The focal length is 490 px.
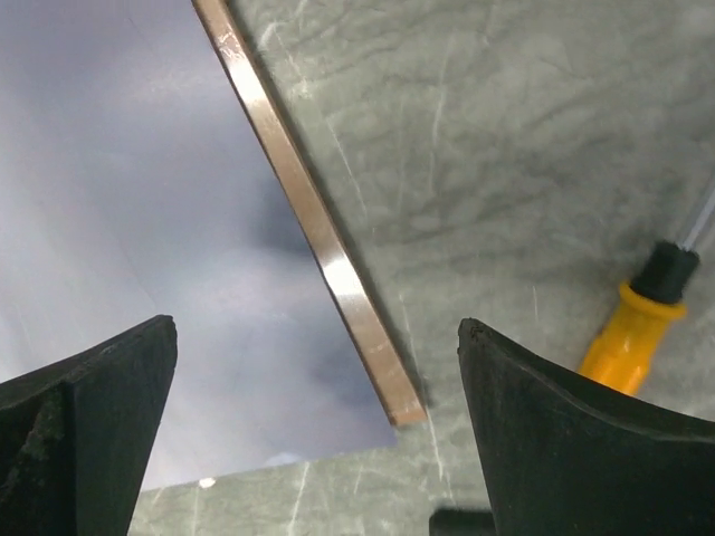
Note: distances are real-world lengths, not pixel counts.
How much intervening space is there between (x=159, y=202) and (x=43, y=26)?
0.071 m

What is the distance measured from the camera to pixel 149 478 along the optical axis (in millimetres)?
239

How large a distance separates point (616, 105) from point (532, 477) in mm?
110

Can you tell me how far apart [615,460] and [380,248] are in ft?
0.383

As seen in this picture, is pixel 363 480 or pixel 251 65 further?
pixel 363 480

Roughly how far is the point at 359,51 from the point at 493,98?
1.74 inches

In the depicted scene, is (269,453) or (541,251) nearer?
(541,251)

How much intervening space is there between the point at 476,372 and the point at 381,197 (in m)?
0.069

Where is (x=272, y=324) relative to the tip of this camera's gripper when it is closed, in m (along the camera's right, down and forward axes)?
(-0.021, 0.004, 0.043)

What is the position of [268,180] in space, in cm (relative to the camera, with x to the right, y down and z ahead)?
(-3.2, -3.1, 17.0)

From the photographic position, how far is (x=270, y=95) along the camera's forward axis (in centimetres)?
16.1

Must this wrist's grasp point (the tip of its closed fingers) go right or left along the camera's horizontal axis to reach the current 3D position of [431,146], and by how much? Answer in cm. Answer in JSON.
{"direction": "right", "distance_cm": 3.7}

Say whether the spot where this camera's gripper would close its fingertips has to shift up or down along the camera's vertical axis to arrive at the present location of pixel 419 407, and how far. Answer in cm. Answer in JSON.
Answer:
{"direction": "down", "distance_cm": 3.8}

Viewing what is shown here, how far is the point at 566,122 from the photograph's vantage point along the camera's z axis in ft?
0.490

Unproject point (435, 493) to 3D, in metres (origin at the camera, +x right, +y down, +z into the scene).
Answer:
(0.034, 0.098, 0.213)

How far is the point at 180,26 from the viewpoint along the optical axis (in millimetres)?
155

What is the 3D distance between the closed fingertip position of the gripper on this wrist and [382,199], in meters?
0.051

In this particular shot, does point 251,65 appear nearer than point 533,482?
No

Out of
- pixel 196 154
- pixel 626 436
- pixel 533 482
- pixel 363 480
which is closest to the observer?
pixel 626 436

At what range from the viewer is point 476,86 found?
0.150 metres

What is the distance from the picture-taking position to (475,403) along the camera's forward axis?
0.430 ft

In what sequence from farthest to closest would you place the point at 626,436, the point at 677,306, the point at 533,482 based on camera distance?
the point at 677,306, the point at 533,482, the point at 626,436

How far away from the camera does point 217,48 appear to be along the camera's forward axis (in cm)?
15.7

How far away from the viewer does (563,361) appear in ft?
0.588

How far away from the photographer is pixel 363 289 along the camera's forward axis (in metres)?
0.181

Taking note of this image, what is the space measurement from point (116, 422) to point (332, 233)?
0.308 ft

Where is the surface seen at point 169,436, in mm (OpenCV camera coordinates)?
(-90, 80, 225)
